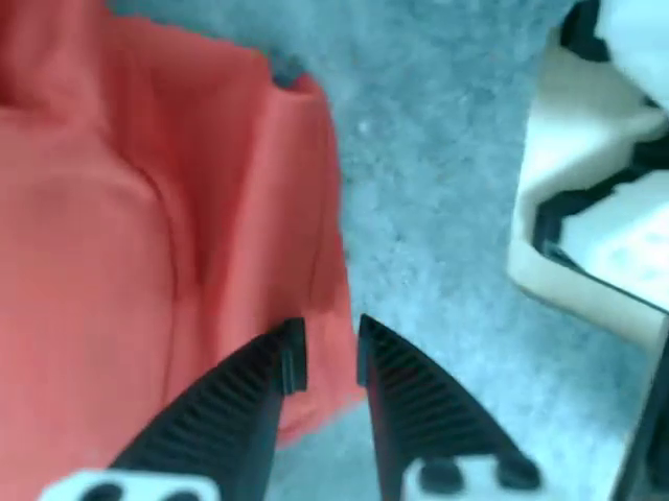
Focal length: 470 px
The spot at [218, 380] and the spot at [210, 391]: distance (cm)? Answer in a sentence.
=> It comes to 0.4cm.
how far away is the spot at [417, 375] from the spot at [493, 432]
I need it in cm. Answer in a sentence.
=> I'd say 2.1cm.
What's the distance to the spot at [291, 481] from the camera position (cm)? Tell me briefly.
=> Close to 19.8cm.
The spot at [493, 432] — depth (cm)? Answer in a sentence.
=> It's about 8.9cm away.
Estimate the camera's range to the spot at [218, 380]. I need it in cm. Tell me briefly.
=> 10.6cm from the camera.
